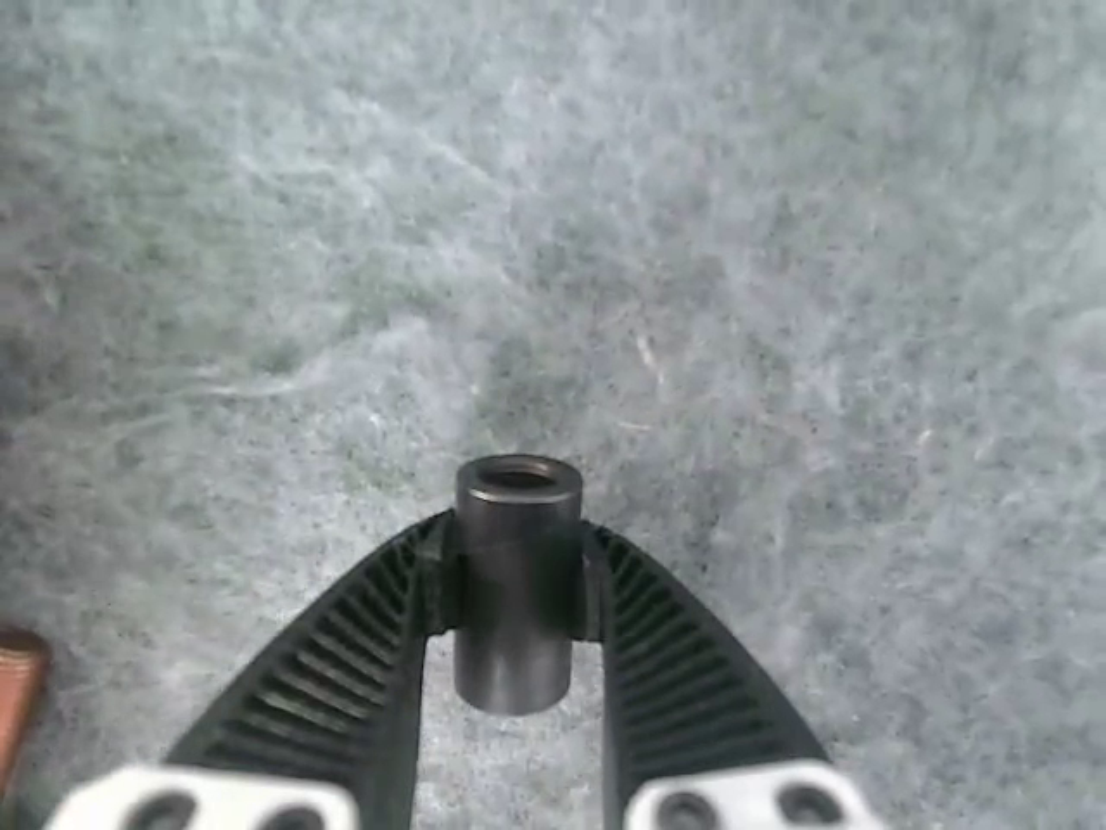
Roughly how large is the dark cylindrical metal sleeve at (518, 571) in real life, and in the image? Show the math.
Real size ≈ 3.8 cm
Endpoints: (517, 713), (519, 455)
Size in pixels = √((519 - 517)² + (713 - 455)²) = 258 px
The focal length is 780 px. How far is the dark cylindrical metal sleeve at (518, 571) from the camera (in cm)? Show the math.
Distance = focal length · real size / size in pixels = 780 · 3.8 / 258 = 11.5 cm
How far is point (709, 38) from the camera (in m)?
0.119
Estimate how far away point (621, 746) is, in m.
0.082
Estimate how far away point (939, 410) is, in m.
0.126
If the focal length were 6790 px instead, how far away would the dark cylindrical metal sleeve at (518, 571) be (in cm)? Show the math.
Distance = focal length · real size / size in pixels = 6790 · 3.8 / 258 = 100.0 cm
